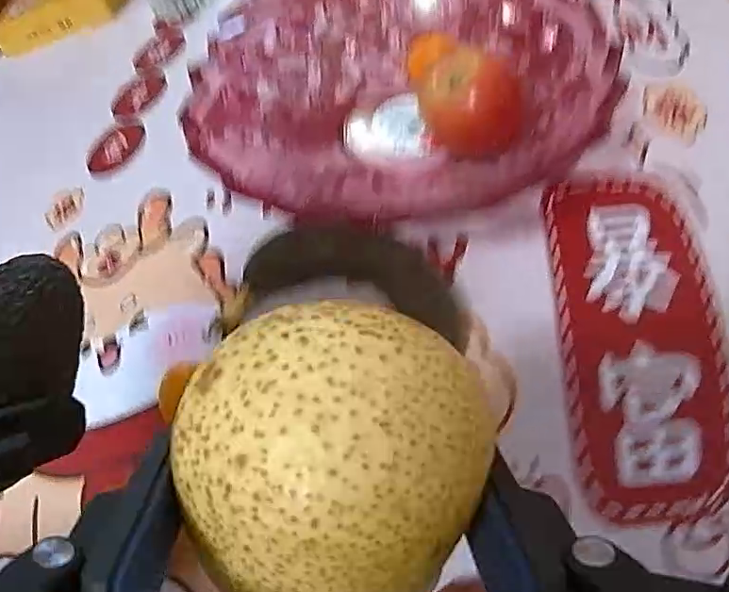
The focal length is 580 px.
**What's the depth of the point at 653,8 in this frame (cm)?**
42.0 cm

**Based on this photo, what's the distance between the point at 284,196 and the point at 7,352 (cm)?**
18.2 cm

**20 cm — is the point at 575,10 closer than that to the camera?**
no

